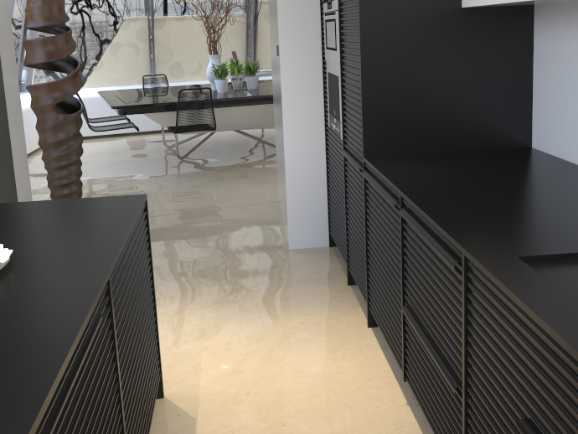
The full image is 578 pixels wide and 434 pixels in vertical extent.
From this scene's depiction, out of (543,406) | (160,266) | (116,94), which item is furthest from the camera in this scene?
(116,94)

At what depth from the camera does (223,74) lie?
877cm

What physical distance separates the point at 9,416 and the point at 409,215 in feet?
5.47

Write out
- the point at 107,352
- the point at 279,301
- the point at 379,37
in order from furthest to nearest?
1. the point at 279,301
2. the point at 379,37
3. the point at 107,352

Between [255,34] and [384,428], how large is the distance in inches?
373

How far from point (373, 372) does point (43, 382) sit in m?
2.07

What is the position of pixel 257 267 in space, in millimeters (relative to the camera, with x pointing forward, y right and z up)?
(4696, -197, -317)

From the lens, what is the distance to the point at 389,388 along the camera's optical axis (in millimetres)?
3084

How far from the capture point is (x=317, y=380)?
125 inches

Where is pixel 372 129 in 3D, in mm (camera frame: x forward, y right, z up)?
(3454, 390, 409)

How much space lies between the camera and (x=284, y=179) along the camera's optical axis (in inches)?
201

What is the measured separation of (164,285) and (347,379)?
164cm

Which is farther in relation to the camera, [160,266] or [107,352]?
[160,266]

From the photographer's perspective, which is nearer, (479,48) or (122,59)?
(479,48)

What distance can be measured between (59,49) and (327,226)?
119 inches

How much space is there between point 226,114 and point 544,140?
5438 mm

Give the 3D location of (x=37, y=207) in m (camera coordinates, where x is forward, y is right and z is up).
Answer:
(2.76, -0.93, 0.04)

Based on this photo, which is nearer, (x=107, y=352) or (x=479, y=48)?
(x=107, y=352)

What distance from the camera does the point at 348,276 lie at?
4.28 meters

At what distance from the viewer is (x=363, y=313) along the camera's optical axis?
3875 millimetres

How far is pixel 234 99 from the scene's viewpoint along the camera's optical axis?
8025 mm

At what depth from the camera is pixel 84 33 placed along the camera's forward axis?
10.8m

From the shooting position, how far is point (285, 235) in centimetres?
540
